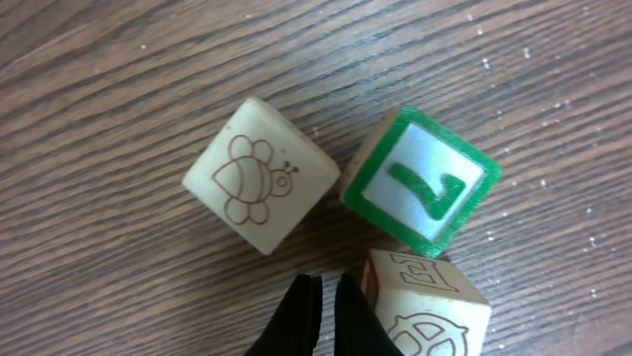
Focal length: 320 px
<question>Verify: width of the lettered block located at (262, 174) > 0.7 inches? Return a boolean.</question>
<answer>True</answer>
